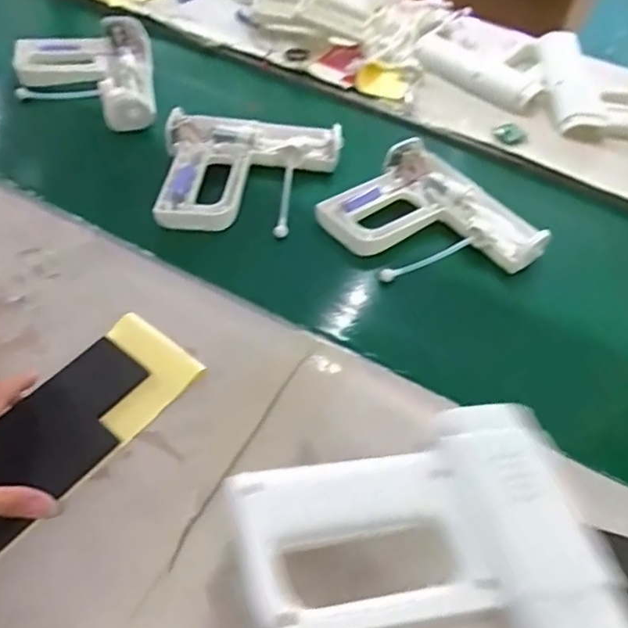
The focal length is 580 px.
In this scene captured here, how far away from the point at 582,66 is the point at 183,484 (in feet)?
2.863

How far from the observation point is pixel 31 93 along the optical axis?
0.795m

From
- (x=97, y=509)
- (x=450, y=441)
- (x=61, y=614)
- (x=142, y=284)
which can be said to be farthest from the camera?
(x=142, y=284)

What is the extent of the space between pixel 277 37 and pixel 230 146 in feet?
0.975

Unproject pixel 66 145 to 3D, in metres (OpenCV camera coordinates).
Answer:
(-0.387, -0.264, 0.916)

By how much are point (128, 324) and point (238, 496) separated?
0.977ft

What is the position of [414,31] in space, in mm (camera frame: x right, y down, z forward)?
(164, -463, 944)

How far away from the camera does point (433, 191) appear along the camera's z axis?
0.712 metres

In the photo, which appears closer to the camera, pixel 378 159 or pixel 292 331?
pixel 292 331

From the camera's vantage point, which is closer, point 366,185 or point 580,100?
point 366,185

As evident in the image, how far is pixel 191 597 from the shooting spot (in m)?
0.428

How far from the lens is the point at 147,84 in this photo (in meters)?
0.799

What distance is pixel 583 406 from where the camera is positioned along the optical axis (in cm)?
66.4

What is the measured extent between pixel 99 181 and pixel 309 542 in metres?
0.864

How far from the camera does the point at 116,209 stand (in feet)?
3.577

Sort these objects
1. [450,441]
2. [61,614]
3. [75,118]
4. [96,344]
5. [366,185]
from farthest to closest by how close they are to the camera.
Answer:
[75,118]
[366,185]
[96,344]
[61,614]
[450,441]

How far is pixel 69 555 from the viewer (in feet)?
1.454

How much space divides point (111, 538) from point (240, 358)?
186mm

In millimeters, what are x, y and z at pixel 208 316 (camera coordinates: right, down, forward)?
(-105, 2, 582)

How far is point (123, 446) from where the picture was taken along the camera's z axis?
0.494 metres

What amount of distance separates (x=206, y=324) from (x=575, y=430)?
43.2 centimetres

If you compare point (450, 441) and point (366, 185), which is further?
point (366, 185)

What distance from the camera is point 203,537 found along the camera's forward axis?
1.491 ft
